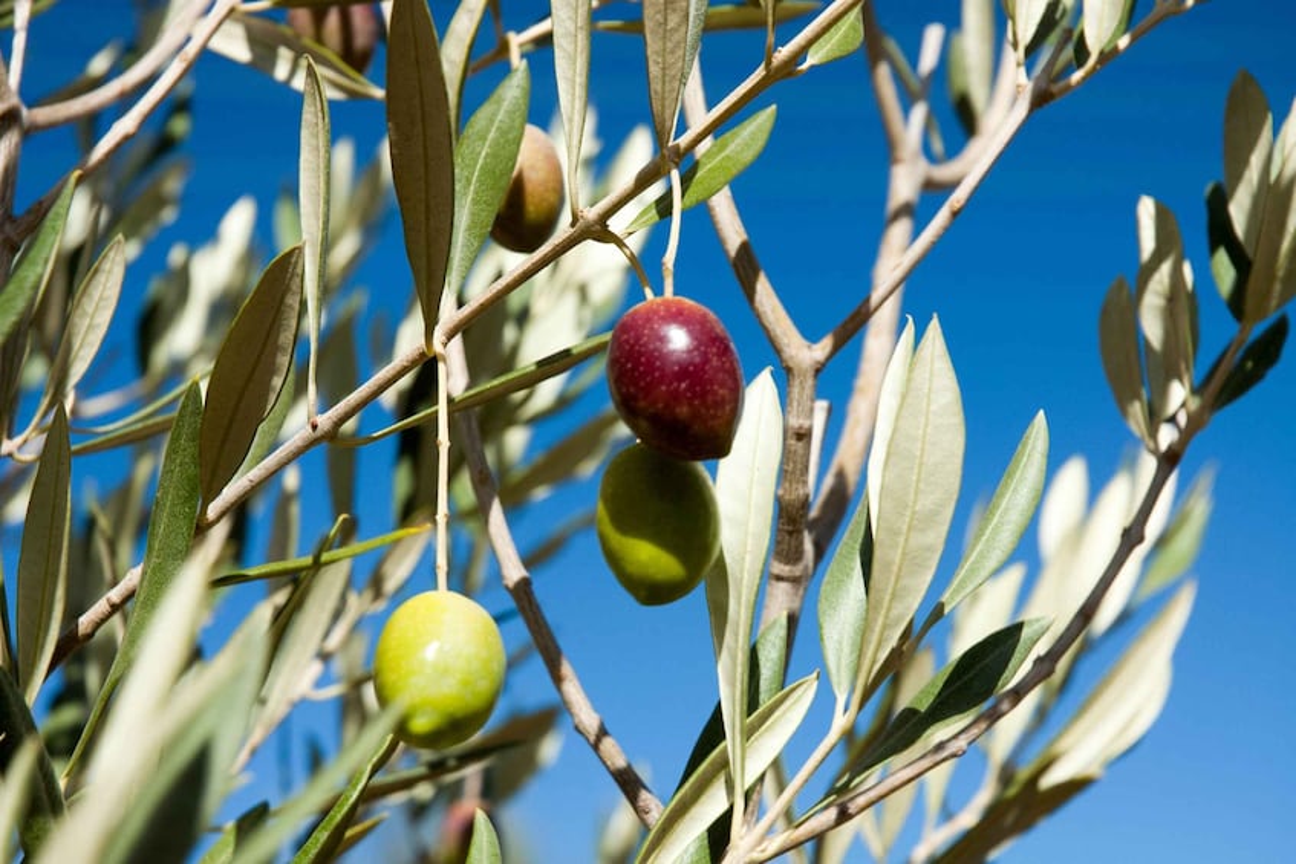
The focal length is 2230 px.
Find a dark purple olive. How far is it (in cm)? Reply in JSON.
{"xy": [677, 378], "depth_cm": 28.7}
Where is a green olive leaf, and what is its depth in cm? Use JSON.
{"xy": [312, 216], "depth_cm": 29.8}
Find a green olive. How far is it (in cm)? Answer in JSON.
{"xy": [439, 667], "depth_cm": 27.9}
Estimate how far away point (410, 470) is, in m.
0.456
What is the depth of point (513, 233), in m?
0.361
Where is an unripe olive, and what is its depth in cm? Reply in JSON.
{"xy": [657, 523], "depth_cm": 29.7}
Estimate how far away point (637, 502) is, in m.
0.298
